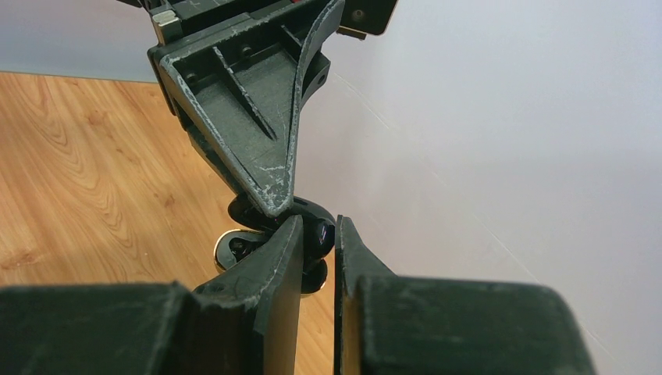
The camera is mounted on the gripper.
Operator: Estimate the camera's range to the surface at (x=184, y=233).
[1] 40.5 inches
[2] 18.8 inches
Robot: 2
Operator: what is distance between the surface at (x=99, y=158) and the surface at (x=329, y=23)
[1] 38.7 inches
[2] 17.9 inches
Robot: 2
Operator: In this picture, how far from the camera is the surface at (x=492, y=20)?
[1] 34.4 inches
[2] 4.0 inches
[3] 16.8 inches
[4] 8.2 inches
Robot: 3
Operator: How far do you reckon the surface at (x=184, y=233) is from the surface at (x=129, y=229)?
[1] 2.7 inches
[2] 10.3 inches
[3] 5.3 inches
Robot: 1
Operator: Which is closest to the camera between the surface at (x=329, y=23) and the surface at (x=503, y=43)?
[1] the surface at (x=329, y=23)
[2] the surface at (x=503, y=43)
Robot: 1
Operator: What is the depth value of the surface at (x=99, y=158)?
[1] 39.9 inches
[2] 19.0 inches
[3] 27.5 inches
Robot: 2
Operator: Estimate the depth separation of the surface at (x=457, y=268) relative to the surface at (x=129, y=229).
[1] 21.7 inches
[2] 5.4 inches
[3] 10.9 inches
[4] 2.7 inches
Robot: 4
Operator: need distance the surface at (x=503, y=43) to the surface at (x=457, y=268)
[1] 19.8 inches
[2] 12.5 inches
Robot: 2
